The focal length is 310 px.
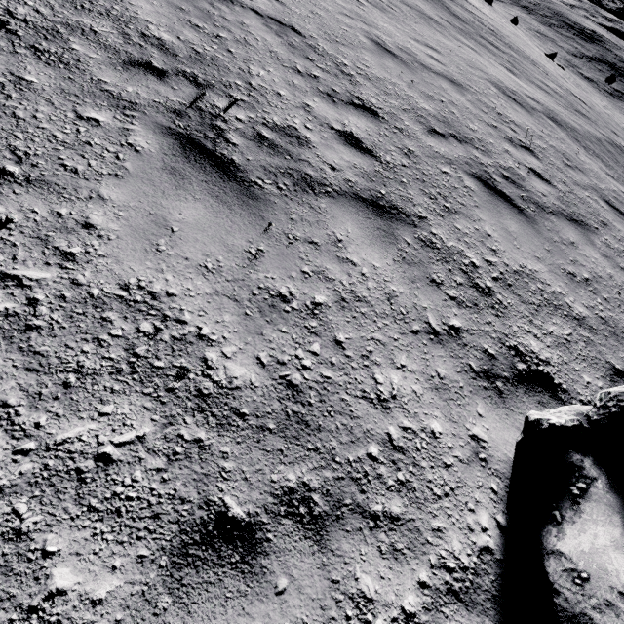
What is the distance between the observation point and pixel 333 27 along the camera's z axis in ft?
19.4

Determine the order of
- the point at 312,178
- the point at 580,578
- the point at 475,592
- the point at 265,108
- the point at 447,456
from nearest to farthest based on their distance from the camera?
the point at 580,578 < the point at 475,592 < the point at 447,456 < the point at 312,178 < the point at 265,108

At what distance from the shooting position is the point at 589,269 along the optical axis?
4398 millimetres

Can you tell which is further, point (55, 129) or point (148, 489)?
point (55, 129)

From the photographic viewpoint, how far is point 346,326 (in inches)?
93.6

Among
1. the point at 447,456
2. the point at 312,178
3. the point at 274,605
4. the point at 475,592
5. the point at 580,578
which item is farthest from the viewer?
the point at 312,178

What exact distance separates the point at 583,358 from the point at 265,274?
337 cm

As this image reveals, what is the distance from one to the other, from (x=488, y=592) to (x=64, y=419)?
2404mm

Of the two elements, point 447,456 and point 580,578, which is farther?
point 447,456

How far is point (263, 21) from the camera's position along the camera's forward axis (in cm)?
484

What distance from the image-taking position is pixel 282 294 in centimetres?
231

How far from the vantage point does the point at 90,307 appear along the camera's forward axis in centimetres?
179

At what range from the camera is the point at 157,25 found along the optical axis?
366 centimetres

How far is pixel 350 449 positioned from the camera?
189 centimetres

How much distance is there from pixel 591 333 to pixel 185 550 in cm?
438

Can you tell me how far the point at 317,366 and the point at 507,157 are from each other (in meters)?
5.81

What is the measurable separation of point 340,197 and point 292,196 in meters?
0.55

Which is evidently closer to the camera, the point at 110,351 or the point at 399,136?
the point at 110,351

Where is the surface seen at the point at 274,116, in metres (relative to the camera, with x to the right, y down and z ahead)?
(-0.43, -2.22, 3.54)

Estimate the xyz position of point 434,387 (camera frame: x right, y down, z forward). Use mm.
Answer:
(925, 571, 2359)

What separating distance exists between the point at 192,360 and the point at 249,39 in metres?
4.78

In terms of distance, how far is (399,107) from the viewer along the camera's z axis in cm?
499

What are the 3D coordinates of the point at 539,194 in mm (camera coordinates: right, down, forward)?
(3800, -1961, 5207)
